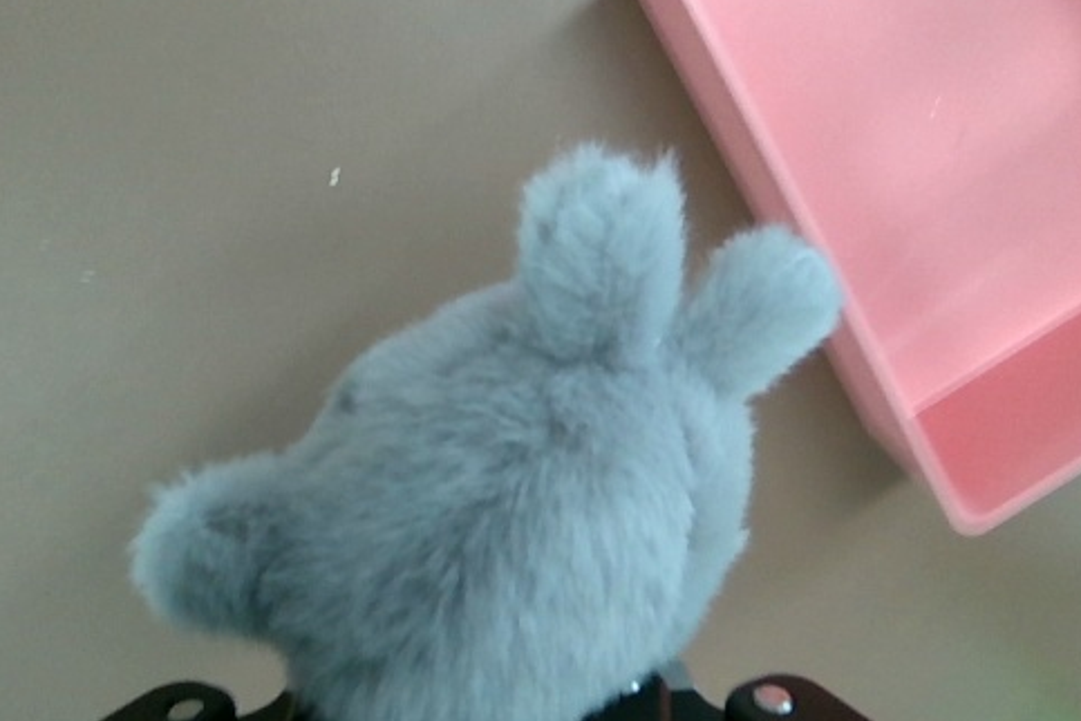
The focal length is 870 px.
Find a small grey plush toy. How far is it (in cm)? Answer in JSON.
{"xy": [497, 534], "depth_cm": 10.4}
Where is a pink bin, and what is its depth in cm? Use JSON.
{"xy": [961, 19], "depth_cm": 45.4}
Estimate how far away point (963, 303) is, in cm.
49.5
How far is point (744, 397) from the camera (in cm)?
13.3
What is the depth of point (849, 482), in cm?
51.0
